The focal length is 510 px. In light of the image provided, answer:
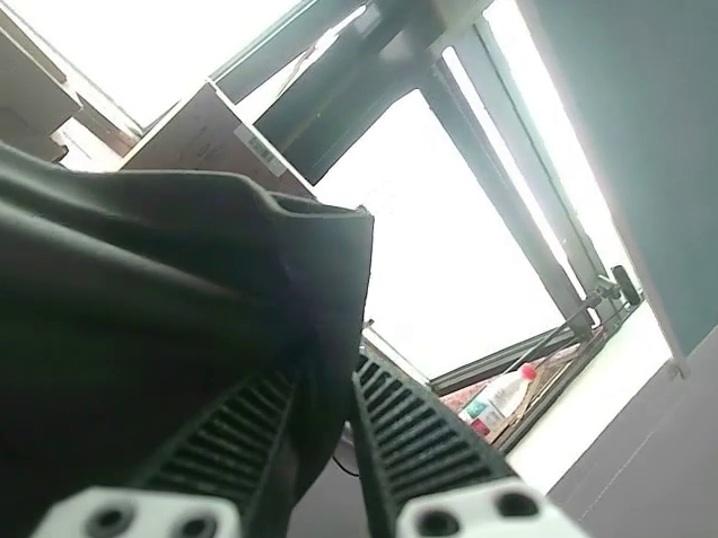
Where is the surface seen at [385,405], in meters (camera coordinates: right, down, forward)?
(0.005, 0.027, 0.103)

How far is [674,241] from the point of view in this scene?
69.2 centimetres

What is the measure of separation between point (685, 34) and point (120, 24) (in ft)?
2.88

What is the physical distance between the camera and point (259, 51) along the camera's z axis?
0.77 meters

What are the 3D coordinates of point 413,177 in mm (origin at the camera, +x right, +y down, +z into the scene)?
(114, -190, 1060)

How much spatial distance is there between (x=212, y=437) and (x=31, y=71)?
45.0 centimetres

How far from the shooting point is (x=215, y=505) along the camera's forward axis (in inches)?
2.94

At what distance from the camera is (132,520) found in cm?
7.3

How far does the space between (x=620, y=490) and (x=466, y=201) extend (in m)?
0.59

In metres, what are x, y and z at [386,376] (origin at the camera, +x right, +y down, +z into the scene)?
(0.006, 0.023, 0.112)

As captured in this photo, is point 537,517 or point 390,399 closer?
point 537,517

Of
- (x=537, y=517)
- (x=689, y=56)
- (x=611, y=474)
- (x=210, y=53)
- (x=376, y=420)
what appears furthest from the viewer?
(x=210, y=53)

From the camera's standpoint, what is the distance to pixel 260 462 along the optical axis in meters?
0.09

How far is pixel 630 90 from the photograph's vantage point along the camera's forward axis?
1.884ft

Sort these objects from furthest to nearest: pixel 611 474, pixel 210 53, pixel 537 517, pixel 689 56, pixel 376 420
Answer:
pixel 210 53, pixel 611 474, pixel 689 56, pixel 376 420, pixel 537 517

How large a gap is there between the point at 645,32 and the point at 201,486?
2.097ft

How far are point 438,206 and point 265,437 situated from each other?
41.19 inches

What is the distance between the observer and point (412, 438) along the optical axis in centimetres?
9.5

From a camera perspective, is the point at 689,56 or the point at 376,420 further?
the point at 689,56

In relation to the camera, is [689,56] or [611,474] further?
[611,474]

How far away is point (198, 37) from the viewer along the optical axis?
0.95m

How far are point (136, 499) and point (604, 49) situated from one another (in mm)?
614

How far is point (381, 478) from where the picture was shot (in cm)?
8.7
